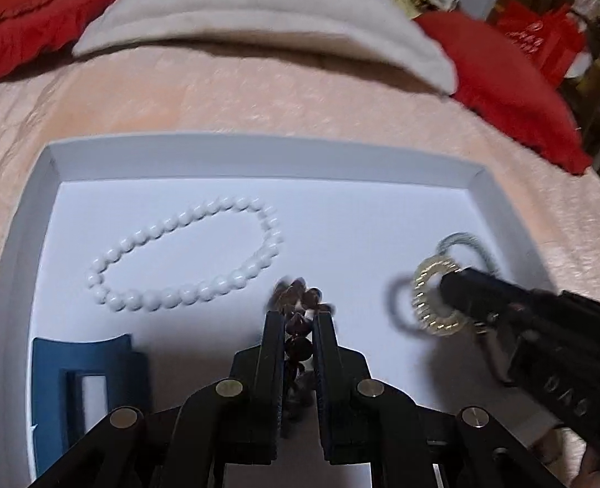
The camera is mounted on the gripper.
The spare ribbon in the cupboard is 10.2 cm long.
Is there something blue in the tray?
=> Yes, there is a dark blue object with a rectangular opening.
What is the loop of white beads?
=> It looks like a beaded bracelet.
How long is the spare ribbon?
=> 10.2 cm
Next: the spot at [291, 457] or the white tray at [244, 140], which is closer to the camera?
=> The spot at [291, 457].
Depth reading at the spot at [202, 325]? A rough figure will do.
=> About 160 mm.
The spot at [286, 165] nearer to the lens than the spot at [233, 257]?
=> No.
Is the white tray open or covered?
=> Open
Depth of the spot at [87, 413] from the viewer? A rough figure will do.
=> About 120 mm.
